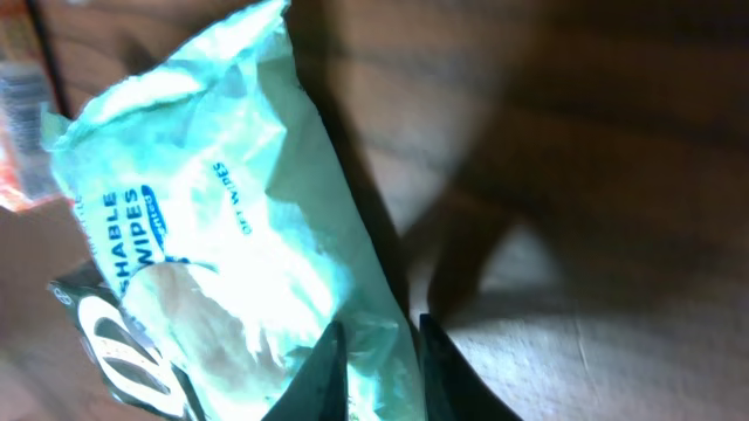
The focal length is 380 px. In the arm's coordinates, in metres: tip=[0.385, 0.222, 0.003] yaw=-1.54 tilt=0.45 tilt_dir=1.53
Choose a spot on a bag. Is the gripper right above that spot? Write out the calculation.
Bag: pixel (196, 168)
Where the gripper would land: (370, 348)
Offset right in the picture ≈ -0.030 m
Offset up in the picture ≈ 0.047 m
Picture right, in the arm's axes = (cos(yaw), sin(yaw)) = (cos(-1.54), sin(-1.54)) = (0.031, -1.000)
Picture up, in the arm's axes = (-sin(yaw), cos(yaw)) = (1.000, 0.031)
Move = offset right · picture right + offset up · picture up = -0.030 · (0.031, -1.000) + 0.047 · (1.000, 0.031) = (0.046, 0.031) m
Target = tip + move = (0.385, 0.222) + (0.046, 0.031) = (0.431, 0.253) m
Distance to move = √(0.046² + 0.031²) = 0.055 m
Lined up (within 0.02 m)? 0.055 ≥ 0.02, so no
